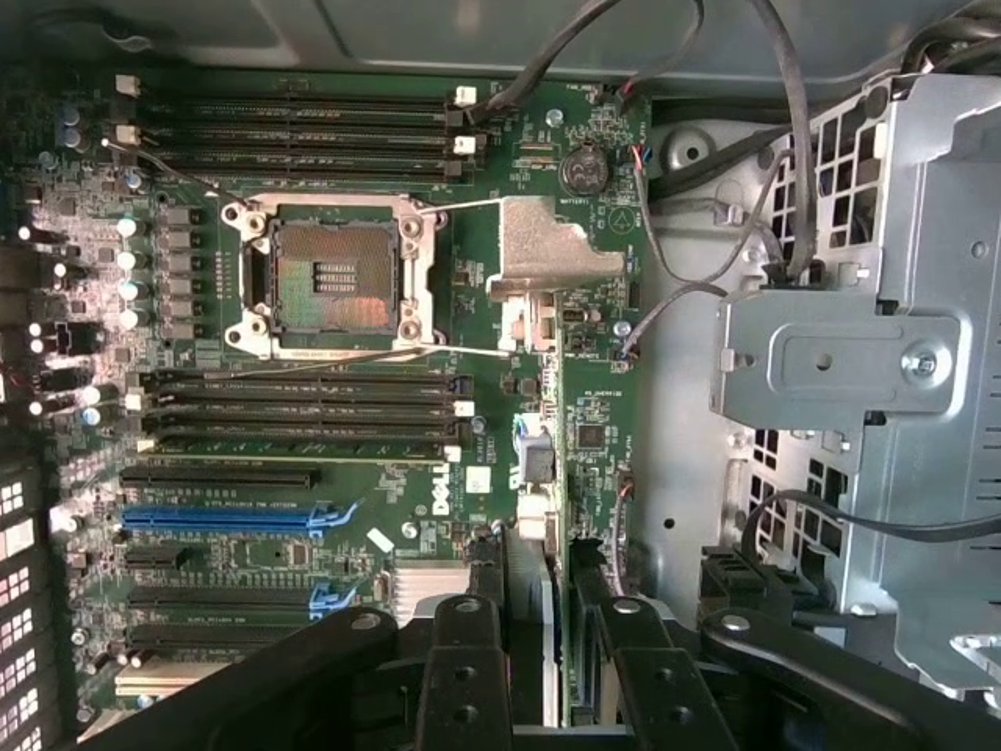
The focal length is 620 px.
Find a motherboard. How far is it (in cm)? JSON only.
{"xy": [329, 312], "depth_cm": 28.5}
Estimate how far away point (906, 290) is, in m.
0.21
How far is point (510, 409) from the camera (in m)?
0.30
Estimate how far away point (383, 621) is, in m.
0.10
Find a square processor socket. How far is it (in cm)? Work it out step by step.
Location: (335, 280)
Edges: (272, 278), (398, 278)
Size in pixels = 398 - 272 = 126 px
True size ≈ 5.8 cm
Depth = focal length · true size / size in pixels = 620 · 5.8 / 126 = 28.5 cm
